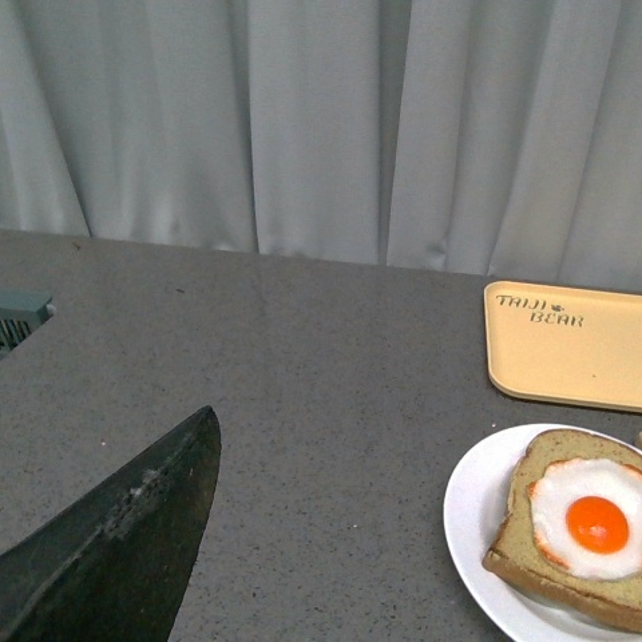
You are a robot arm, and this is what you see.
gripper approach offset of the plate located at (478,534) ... 17.1 centimeters
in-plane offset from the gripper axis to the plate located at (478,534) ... Right 5.3 centimeters and down 24.4 centimeters
